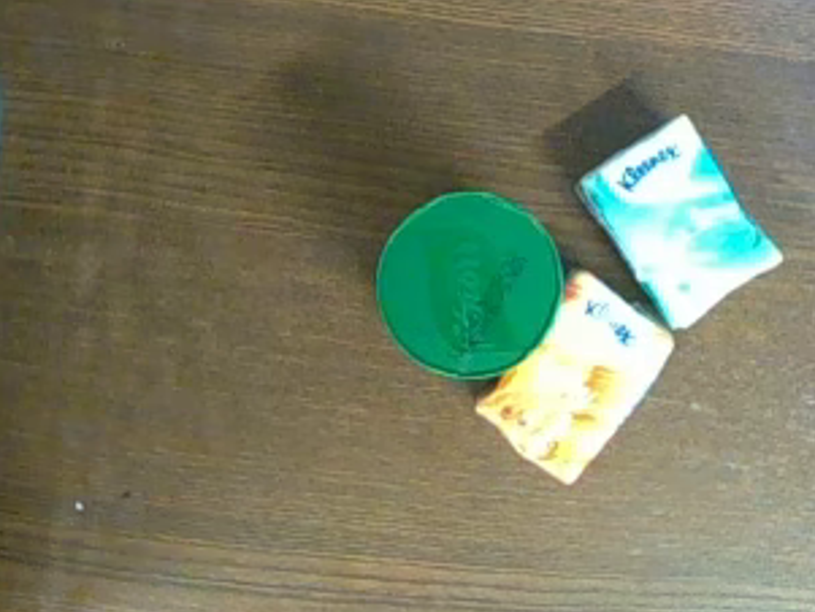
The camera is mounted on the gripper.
**What is the longest dimension of the teal packet at pixel (659, 196)?
[a] 4 inches
[b] 3 inches**
b

**Width of the teal packet at pixel (659, 196) greater than 3 inches?
[a] No
[b] Yes**
a

**teleop here, will the green lid at pixel (472, 274) fit between the pads at 5.8 inches open?
[a] No
[b] Yes**
b

